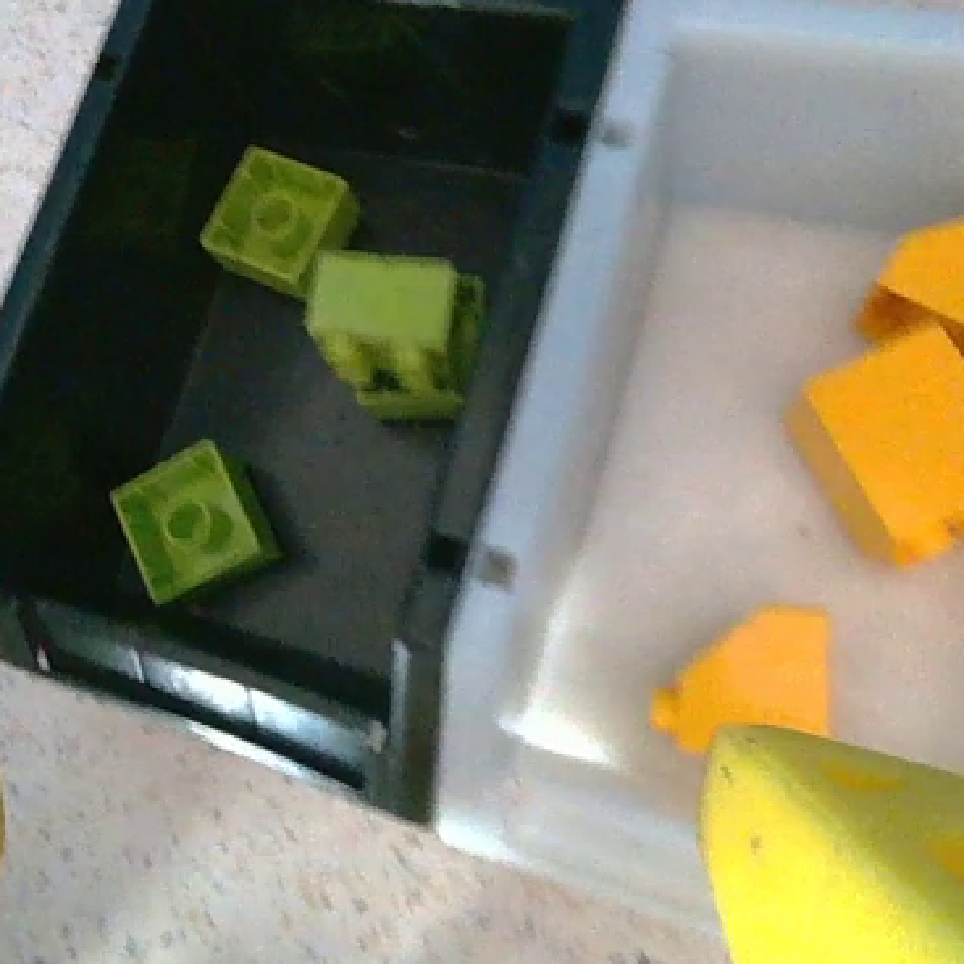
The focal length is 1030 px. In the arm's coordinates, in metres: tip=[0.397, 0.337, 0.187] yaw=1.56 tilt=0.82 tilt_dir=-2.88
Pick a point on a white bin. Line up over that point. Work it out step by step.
White bin: pixel (668, 521)
Where the gripper would land: (521, 761)
Gap right in the picture ~ 0.035 m
Gap up in the picture ~ 0.055 m
Picture right, in the arm's axes = (cos(yaw), sin(yaw)) = (cos(1.56), sin(1.56)) = (0.011, 1.000)
Picture up, in the arm's axes = (-sin(yaw), cos(yaw)) = (-1.000, 0.011)
Move = gap right * picture right + gap up * picture up = 0.035 * (0.011, 1.000) + 0.055 * (-1.000, 0.011) = (-0.055, 0.036) m
New position = tip + move = (0.397, 0.337) + (-0.055, 0.036) = (0.342, 0.373) m
Length of the move = sqrt((-0.055)**2 + 0.036**2) = 0.066 m
Lined up already (within 0.02 m)? 0.066 >= 0.02, so no
